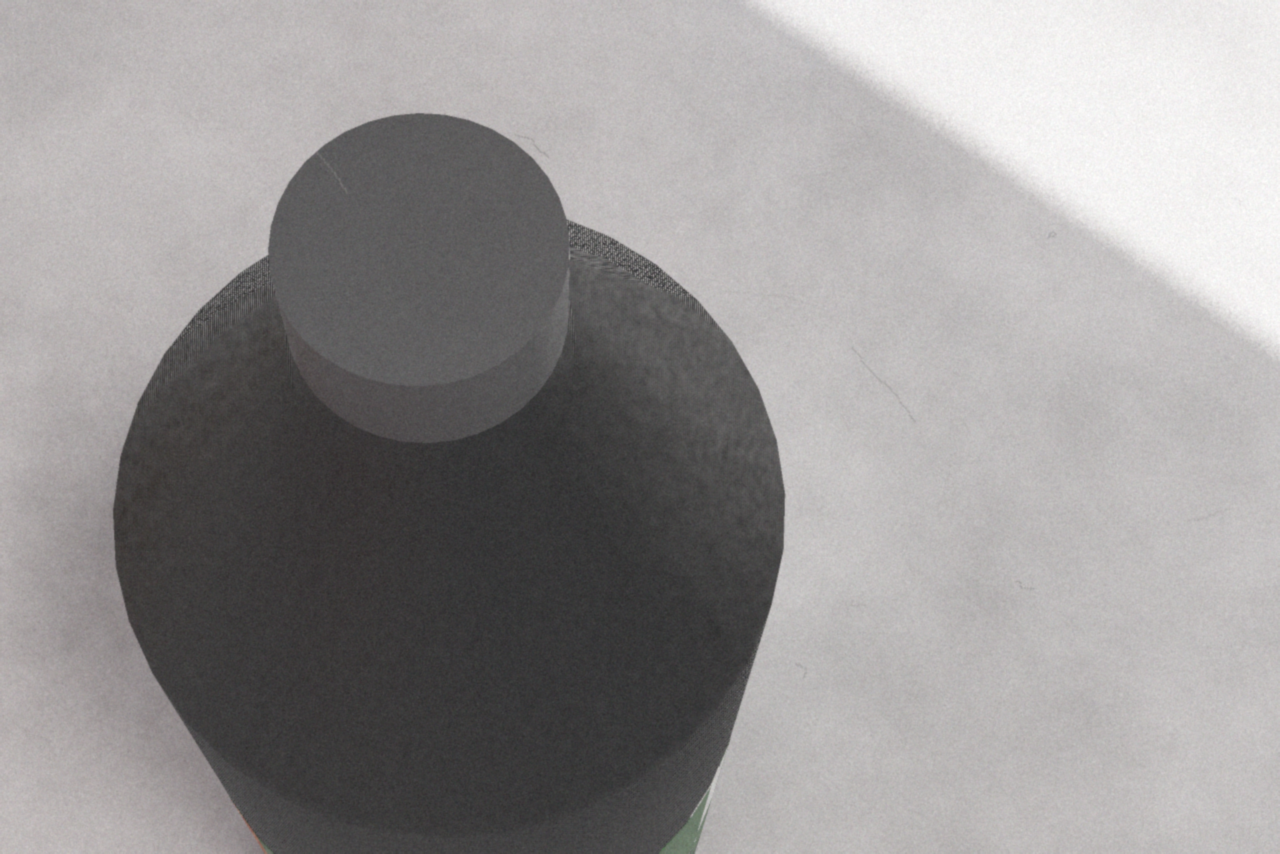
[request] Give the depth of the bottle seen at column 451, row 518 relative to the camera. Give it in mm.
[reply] Roughly 254 millimeters from the viewpoint.
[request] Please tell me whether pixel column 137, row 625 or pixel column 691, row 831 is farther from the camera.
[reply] It's pixel column 691, row 831.
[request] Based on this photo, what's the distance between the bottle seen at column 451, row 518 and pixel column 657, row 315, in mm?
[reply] Estimated: 48 millimeters.
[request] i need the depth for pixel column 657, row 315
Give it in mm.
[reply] I'd say 288 millimeters.
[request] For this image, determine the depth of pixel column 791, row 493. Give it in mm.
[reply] About 554 millimeters from the camera.
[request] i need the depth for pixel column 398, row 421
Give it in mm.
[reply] It's 236 millimeters away.
